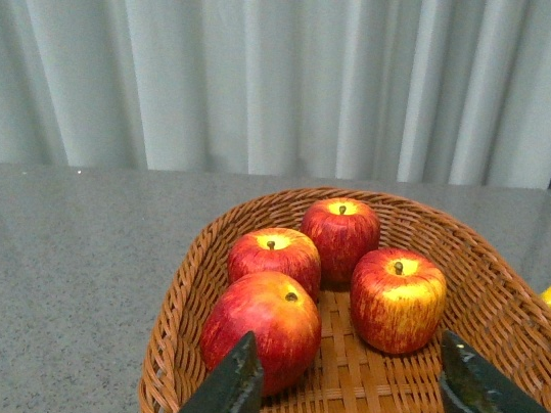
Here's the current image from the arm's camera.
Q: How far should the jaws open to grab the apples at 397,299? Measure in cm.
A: 6.4 cm
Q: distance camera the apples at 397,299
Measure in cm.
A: 27.0 cm
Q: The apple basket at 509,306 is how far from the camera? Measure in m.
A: 0.281 m
